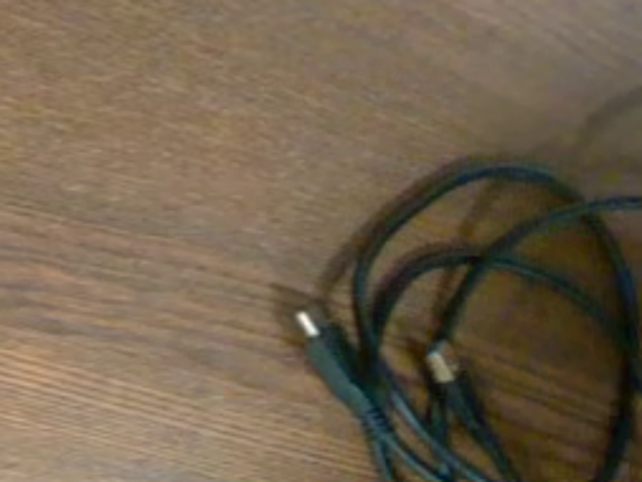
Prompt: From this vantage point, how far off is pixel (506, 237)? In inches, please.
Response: 13.8 in

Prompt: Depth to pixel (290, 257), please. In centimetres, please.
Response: 30.4 cm

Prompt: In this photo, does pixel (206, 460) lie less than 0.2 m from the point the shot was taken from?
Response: No

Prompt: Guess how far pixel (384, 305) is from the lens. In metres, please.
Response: 0.320 m

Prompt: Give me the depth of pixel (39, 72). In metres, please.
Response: 0.265 m

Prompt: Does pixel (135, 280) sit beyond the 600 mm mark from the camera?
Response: No

